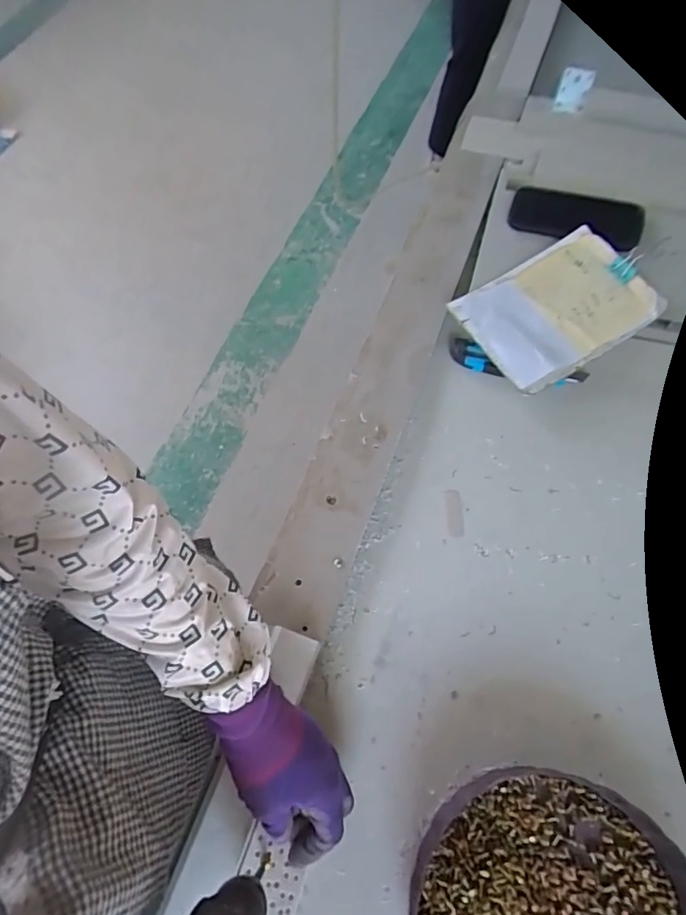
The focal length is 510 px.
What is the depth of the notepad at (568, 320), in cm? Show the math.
Edges: (487, 356), (632, 265)
Actual size across the view: about 20.8 cm
Size in the image = sqrt((632 - 487)^2 + (356 - 265)^2) = 171 px
Distance from the camera = focal length * actual size / size in the image = 510 * 20.8 / 171 = 62.0 cm
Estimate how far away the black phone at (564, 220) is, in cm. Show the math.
Edges: (511, 204), (642, 232)
Actual size across the view: about 17.4 cm
Size in the image = sqrt((642 - 511)^2 + (232 - 204)^2) = 134 px
Distance from the camera = focal length * actual size / size in the image = 510 * 17.4 / 134 = 66.2 cm
